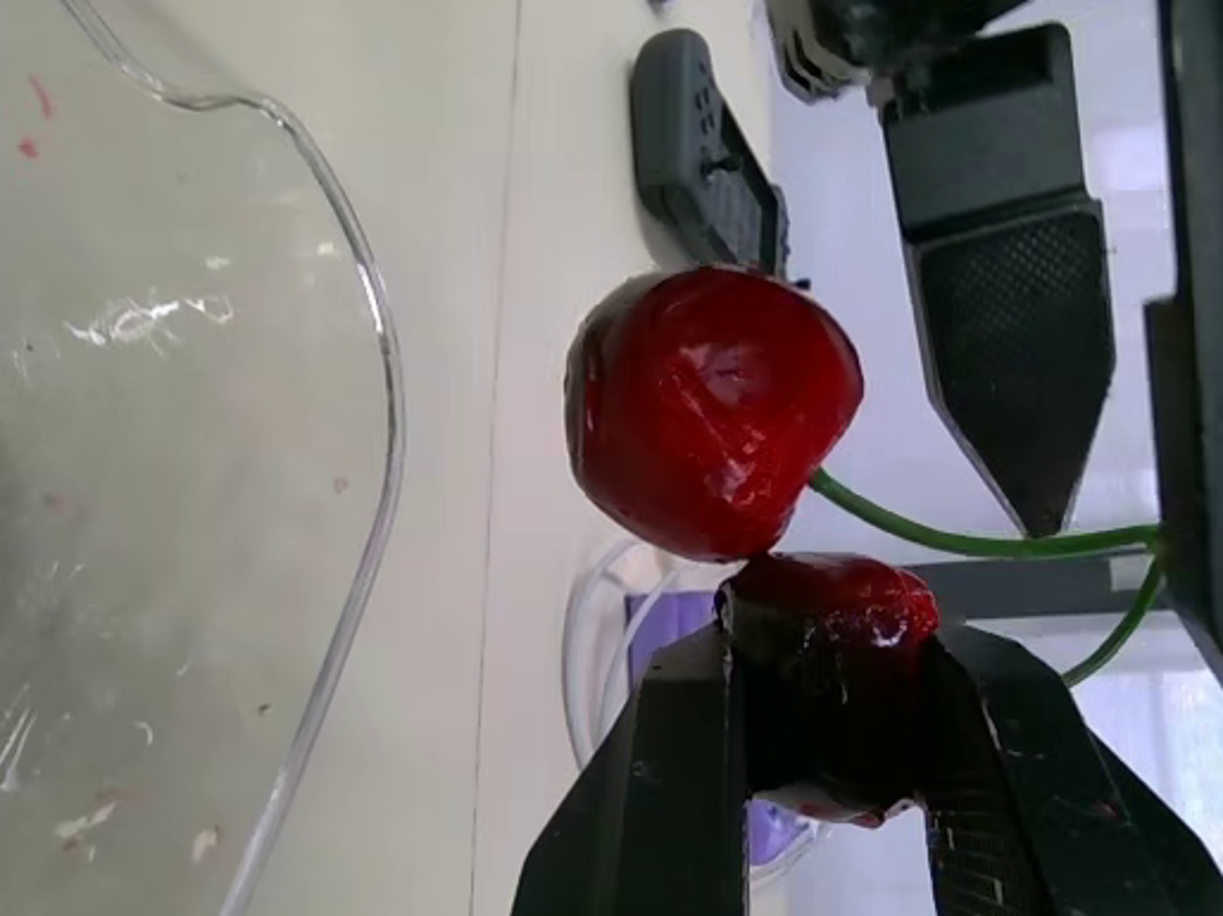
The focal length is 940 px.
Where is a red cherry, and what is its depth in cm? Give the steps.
Pixel: (715, 386)
Endpoints: (624, 524), (772, 282)
Size in the image = sqrt((772 - 624)^2 + (524 - 282)^2) = 284 px
Real size ≈ 2.7 cm
Distance = focal length * real size / size in the image = 940 * 2.7 / 284 = 8.9 cm
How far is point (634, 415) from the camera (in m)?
0.086
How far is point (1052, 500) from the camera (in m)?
0.148
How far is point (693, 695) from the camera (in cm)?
7.8
